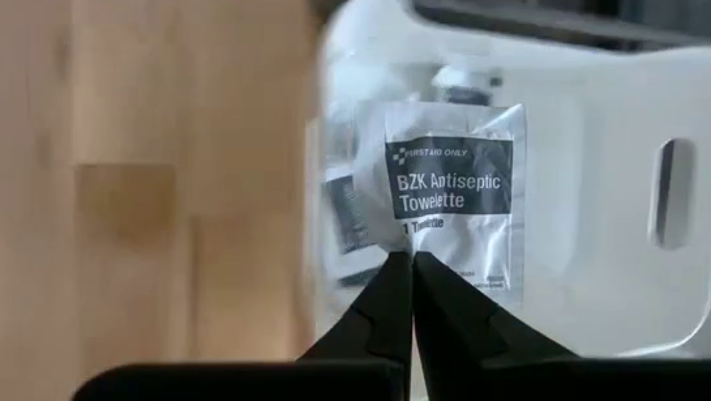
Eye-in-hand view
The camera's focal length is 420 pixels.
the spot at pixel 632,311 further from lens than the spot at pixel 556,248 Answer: no
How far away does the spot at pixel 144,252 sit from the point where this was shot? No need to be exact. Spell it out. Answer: nineteen centimetres
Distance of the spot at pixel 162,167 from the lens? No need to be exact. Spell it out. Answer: nineteen centimetres
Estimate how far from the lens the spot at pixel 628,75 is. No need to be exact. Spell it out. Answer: twenty-one centimetres
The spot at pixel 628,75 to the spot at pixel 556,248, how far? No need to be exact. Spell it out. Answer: eleven centimetres
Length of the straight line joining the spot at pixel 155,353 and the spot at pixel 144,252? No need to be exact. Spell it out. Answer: five centimetres
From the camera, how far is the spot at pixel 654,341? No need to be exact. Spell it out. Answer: nineteen centimetres
